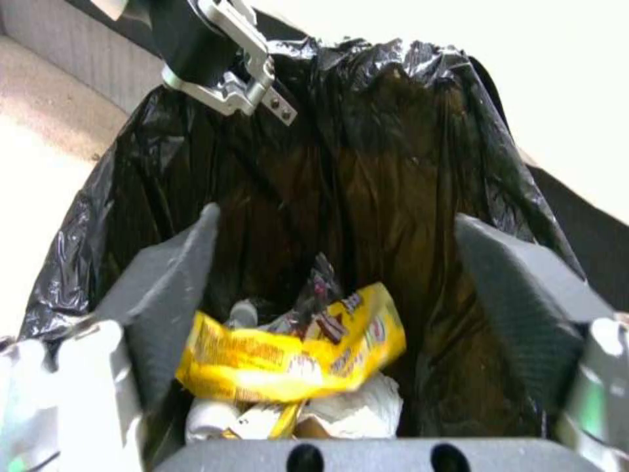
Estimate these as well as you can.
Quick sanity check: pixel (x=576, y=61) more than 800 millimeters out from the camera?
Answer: No
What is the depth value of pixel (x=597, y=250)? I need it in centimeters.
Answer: It's about 45.4 centimeters away.
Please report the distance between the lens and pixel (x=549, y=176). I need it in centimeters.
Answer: 42.0 centimeters or so.
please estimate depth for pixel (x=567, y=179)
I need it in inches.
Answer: 16.1 inches from the camera.
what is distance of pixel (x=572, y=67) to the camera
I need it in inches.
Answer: 14.5 inches.
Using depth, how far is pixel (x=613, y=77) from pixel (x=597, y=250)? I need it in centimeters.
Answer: Estimated: 18.9 centimeters.
